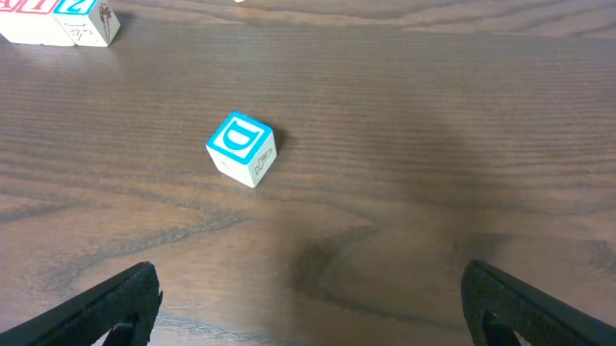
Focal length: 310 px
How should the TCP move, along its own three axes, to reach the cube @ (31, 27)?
Move 9 inches left, 3 inches up and 8 inches forward.
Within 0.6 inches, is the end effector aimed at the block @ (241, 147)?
no
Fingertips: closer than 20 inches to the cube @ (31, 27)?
yes
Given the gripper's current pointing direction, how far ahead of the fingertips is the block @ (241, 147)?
It's 4 inches.
